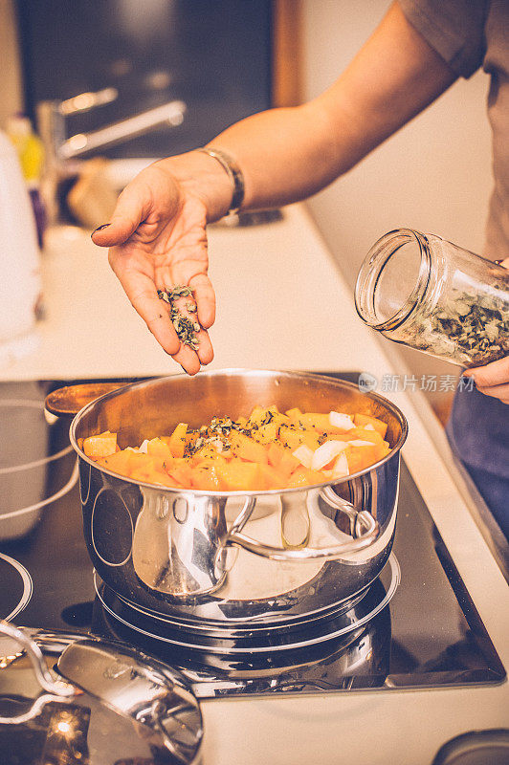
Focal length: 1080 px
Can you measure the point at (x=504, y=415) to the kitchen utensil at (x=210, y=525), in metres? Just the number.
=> 0.409
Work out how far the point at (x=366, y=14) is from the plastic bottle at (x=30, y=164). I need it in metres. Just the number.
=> 0.713
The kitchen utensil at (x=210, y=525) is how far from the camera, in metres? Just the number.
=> 0.655
